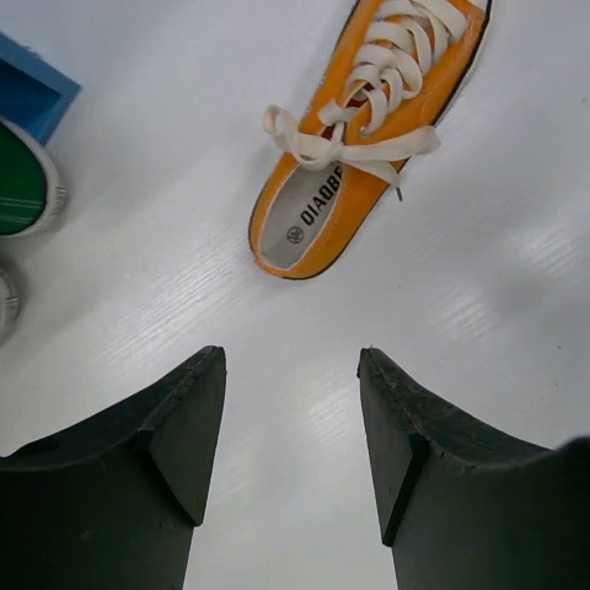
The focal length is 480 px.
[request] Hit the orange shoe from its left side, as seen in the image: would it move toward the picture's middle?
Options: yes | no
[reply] no
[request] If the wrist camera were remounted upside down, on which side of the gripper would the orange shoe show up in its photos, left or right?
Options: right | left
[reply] left
